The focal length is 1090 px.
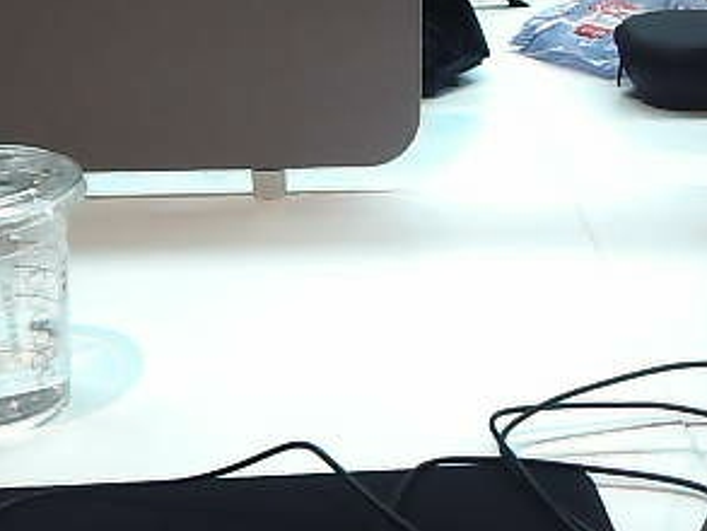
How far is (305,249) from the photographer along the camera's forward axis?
0.649 m

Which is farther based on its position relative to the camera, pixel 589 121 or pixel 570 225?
pixel 589 121

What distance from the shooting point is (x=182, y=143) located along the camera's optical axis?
0.715m

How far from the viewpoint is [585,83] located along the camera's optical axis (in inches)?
39.13

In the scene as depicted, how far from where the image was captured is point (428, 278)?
0.608m

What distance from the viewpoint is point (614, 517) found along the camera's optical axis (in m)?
0.404

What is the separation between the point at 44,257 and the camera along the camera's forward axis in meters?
0.444

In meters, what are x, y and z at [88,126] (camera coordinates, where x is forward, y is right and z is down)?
(0.711, -0.173, -0.090)

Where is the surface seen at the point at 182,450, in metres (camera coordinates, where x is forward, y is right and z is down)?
(0.452, -0.071, 0.077)

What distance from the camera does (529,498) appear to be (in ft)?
1.350

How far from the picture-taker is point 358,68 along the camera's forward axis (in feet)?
2.265

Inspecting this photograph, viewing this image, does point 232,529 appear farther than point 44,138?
No

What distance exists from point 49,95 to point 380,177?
22.9 centimetres

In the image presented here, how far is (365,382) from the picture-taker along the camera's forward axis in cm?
50.3

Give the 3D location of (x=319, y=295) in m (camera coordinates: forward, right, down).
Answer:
(0.591, -0.018, 0.016)

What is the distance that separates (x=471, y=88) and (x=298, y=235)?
1.225ft

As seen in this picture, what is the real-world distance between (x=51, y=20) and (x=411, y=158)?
0.894 ft

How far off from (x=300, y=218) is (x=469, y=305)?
0.162m

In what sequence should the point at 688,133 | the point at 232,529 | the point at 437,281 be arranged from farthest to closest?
the point at 688,133, the point at 437,281, the point at 232,529

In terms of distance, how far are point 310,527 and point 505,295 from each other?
0.744 feet

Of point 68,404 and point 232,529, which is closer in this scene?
point 232,529

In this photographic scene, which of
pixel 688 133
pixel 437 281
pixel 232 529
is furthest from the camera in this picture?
pixel 688 133

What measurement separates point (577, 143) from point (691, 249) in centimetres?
21.0
